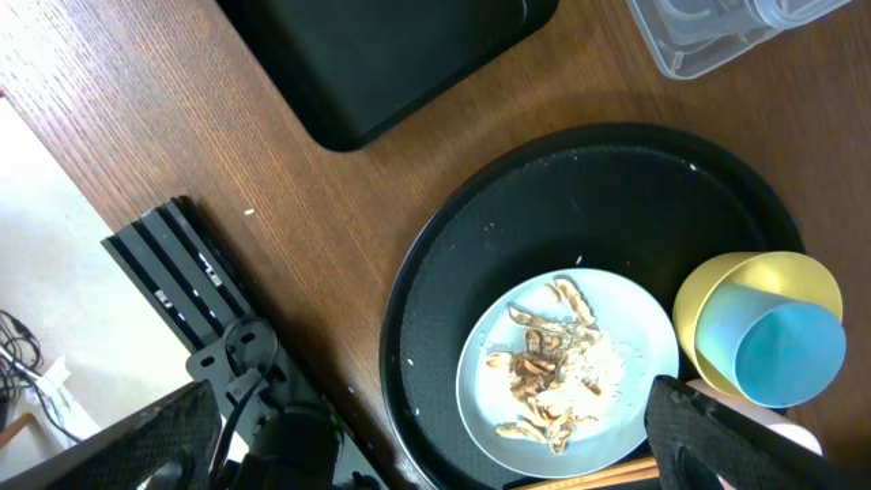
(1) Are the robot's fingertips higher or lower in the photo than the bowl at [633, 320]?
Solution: lower
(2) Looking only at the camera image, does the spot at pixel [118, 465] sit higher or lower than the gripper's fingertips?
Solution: lower
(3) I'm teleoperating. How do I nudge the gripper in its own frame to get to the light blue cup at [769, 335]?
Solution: right: 9.8 inches, down: 5.2 inches and forward: 7.7 inches
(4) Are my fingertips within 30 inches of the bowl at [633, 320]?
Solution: yes
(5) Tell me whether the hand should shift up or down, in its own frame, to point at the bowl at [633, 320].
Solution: down
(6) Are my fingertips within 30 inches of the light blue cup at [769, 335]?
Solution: yes
